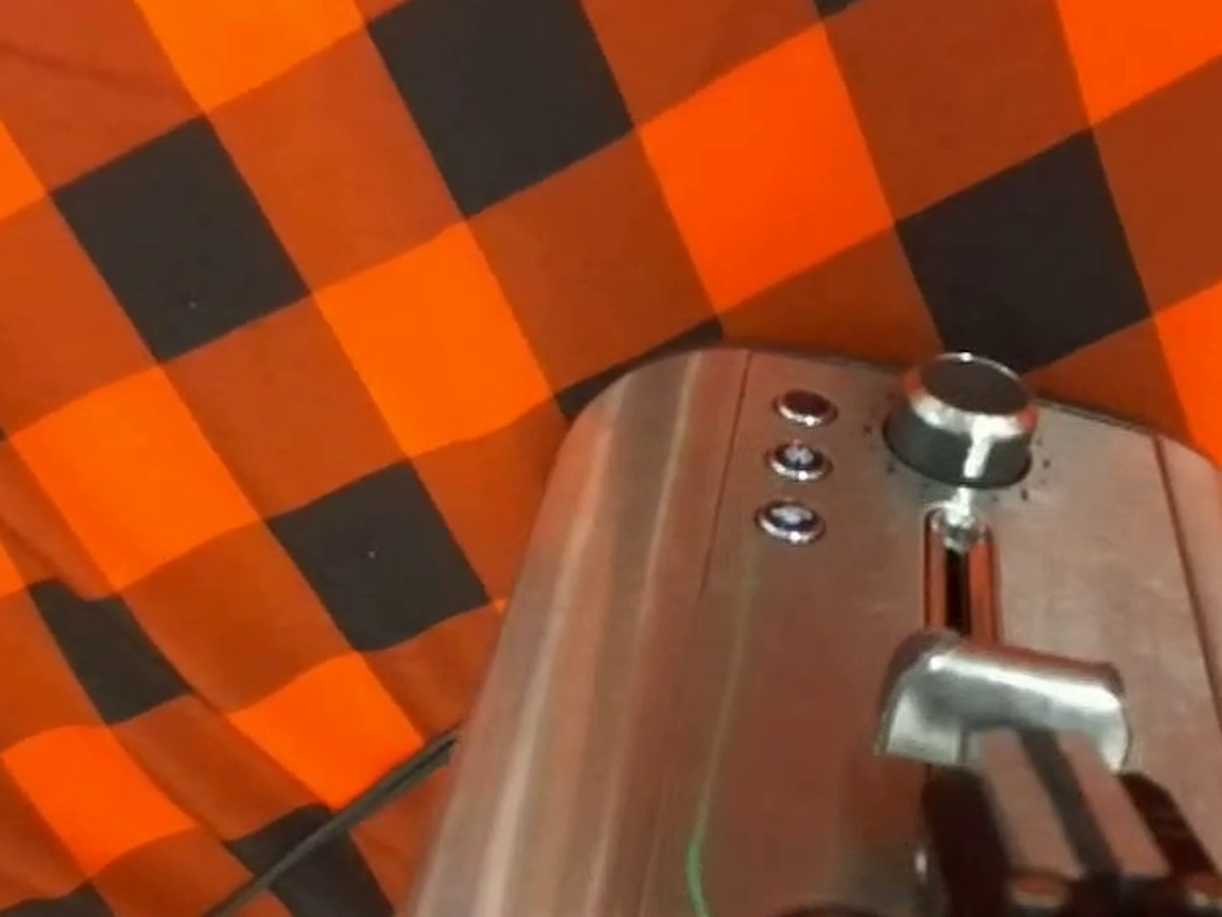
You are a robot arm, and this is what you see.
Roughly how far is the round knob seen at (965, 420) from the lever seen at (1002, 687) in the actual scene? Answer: about 85 mm
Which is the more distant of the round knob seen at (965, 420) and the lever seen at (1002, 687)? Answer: the round knob
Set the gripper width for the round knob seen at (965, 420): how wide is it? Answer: about 24 mm
